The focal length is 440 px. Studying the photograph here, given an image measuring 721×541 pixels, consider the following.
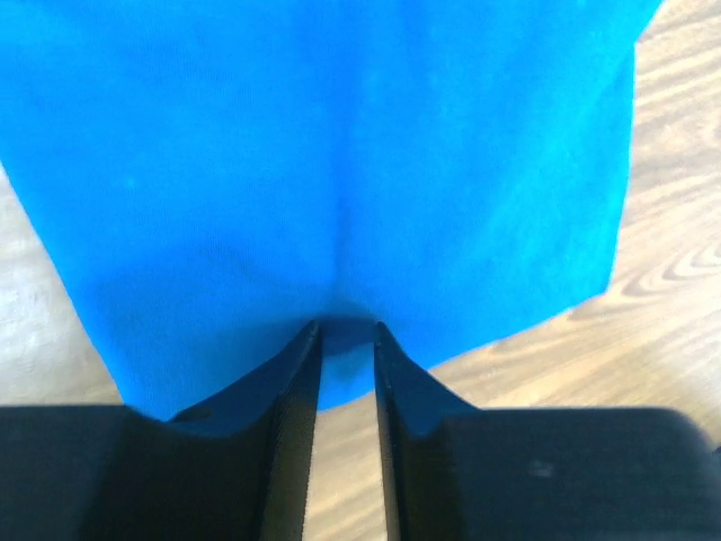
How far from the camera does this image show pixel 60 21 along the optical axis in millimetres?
97

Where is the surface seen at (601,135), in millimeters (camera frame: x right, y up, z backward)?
(93, 55, -170)

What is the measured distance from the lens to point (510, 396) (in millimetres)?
215

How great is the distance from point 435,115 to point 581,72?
5.9cm

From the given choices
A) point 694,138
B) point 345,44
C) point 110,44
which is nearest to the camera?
point 110,44

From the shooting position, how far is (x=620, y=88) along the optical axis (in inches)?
6.50

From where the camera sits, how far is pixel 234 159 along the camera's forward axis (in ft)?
0.403

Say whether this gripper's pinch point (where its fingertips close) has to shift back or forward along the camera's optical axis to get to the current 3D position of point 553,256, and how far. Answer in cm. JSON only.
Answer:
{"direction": "forward", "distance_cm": 3.3}

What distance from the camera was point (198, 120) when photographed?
0.380ft

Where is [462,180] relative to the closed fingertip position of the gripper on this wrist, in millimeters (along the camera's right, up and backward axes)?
(40, 51, -2)

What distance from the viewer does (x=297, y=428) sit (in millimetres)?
105

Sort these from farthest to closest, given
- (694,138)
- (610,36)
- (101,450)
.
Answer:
(694,138), (610,36), (101,450)

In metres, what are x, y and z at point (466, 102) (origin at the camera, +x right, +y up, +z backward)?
(0.034, 0.056, -0.142)

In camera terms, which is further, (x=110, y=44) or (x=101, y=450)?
(x=110, y=44)

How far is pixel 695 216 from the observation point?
0.735 feet

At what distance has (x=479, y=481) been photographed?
3.2 cm

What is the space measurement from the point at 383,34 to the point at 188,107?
0.191 ft

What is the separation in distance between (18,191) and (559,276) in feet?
0.615

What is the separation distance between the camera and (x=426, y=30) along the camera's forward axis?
5.08 inches

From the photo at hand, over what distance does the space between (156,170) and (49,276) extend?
1.59 inches

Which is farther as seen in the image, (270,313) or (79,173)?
(270,313)

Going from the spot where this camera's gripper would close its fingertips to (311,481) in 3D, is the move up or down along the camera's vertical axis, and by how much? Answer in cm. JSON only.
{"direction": "down", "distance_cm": 6.7}

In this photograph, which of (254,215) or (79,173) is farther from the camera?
(254,215)

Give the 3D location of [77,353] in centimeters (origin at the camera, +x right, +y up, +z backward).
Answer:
(-8.3, -2.2, -12.6)

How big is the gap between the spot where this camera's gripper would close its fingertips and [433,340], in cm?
4.2

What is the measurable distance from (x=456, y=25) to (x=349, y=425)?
5.83 inches

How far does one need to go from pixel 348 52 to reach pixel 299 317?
82 millimetres
